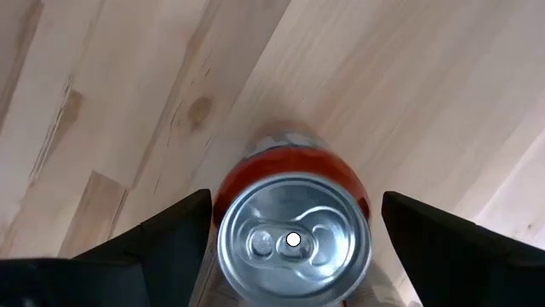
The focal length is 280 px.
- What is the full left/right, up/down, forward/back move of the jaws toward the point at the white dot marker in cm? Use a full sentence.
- The end effector reaches the point at the white dot marker with its fingertips after moving 0.5 cm left, 0.6 cm down and 1.6 cm back.
